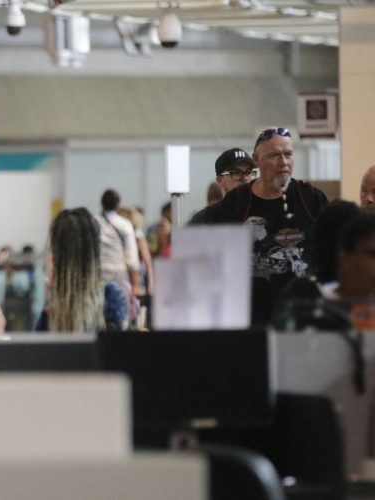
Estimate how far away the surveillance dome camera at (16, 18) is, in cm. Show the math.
Edge pixels: (15, 0), (15, 36)
True size ≈ 37.8 cm
Apparent size = 36 - 0 = 36 px
Focal length ≈ 3200 px
Depth = focal length × true size / apparent size = 3200 × 37.8 / 36 = 3360.0 cm
